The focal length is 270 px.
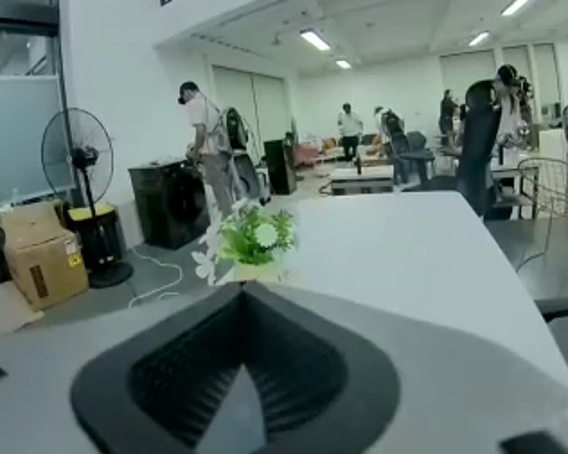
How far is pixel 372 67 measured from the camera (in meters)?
5.309

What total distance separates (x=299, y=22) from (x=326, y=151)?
3.562 m

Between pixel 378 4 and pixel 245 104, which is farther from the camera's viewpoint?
pixel 245 104

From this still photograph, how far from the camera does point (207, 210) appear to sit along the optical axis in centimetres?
291.8

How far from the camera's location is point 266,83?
18.307ft

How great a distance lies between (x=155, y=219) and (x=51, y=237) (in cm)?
104.6

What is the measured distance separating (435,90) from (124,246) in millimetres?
6353

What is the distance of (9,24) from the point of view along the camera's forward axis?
130.8 centimetres

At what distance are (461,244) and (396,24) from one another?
459.2 centimetres

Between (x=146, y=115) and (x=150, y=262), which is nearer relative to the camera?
(x=150, y=262)

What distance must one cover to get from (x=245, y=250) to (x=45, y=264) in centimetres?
198.1

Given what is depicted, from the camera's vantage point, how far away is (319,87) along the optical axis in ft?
19.269

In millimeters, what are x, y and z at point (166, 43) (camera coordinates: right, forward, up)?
(-1513, 2730, 2334)

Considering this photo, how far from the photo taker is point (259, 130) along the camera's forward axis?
5.447 meters

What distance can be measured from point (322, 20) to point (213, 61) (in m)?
1.897

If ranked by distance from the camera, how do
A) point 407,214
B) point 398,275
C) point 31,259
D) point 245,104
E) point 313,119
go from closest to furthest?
point 398,275
point 407,214
point 31,259
point 245,104
point 313,119

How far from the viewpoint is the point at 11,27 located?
1.342 meters

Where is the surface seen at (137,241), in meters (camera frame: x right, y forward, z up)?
(-1.610, 2.801, -0.226)

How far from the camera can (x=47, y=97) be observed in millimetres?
1920

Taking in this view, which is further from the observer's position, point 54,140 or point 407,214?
point 54,140

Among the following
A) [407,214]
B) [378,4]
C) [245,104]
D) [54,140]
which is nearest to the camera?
[407,214]

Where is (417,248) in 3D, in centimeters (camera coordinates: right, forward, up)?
(31.6, 64.0, -6.1)

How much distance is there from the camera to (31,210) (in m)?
1.770
